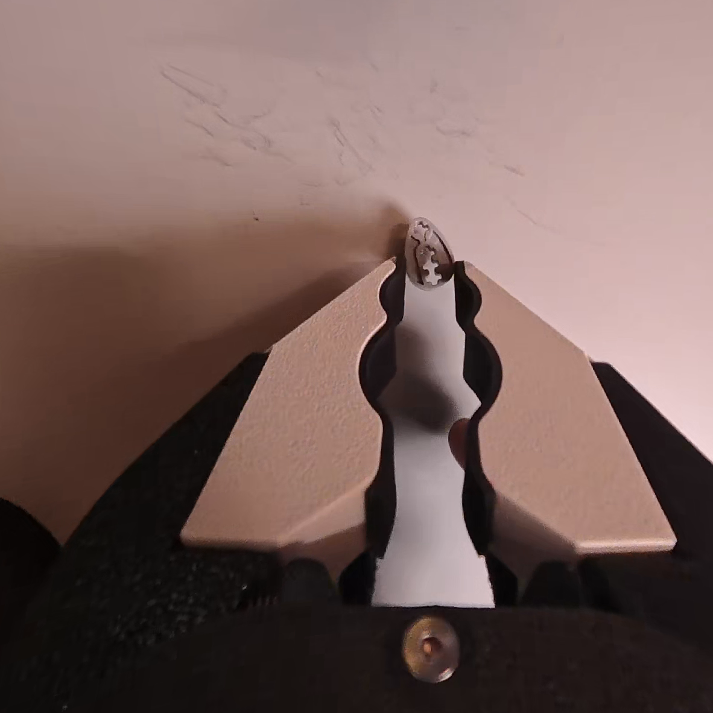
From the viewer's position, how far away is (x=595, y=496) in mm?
66

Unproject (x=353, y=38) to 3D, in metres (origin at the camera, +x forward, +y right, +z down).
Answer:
(0.165, 0.000, -0.113)

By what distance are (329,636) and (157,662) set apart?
0.017m

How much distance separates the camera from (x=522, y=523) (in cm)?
6.8

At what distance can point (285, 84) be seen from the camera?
166mm

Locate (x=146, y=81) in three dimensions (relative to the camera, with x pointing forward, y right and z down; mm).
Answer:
(170, -69, -94)

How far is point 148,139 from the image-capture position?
0.169 meters

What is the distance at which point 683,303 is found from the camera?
0.503 feet

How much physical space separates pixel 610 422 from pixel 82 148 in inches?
7.08

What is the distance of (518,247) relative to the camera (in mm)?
159

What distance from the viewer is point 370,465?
0.249 feet

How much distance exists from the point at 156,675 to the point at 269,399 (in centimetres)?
4.2

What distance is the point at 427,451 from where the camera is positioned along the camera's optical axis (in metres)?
0.159

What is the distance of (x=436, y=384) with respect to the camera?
160mm

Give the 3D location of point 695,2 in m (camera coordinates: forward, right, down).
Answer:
(0.155, 0.129, -0.135)
